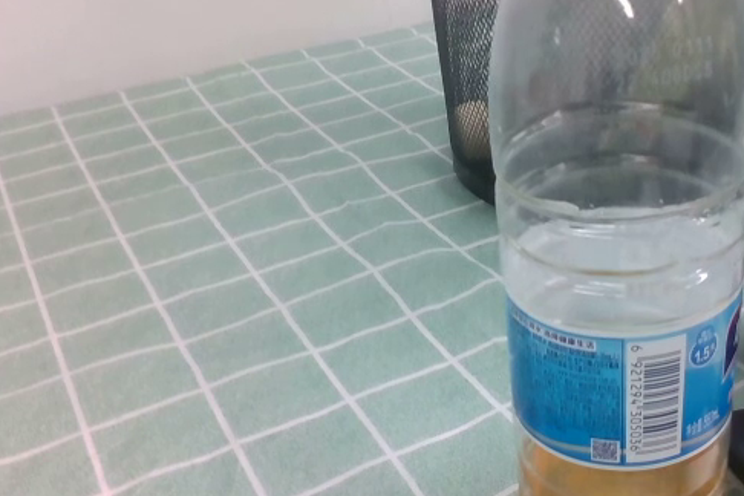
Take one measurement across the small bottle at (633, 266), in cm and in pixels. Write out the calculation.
True size ≈ 5.8 cm
Edge pixels: (502, 266), (743, 266)
Size in pixels = 743 - 502 = 241 px
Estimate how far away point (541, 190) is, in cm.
21.2
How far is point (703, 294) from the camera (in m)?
0.218
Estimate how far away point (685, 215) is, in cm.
21.0
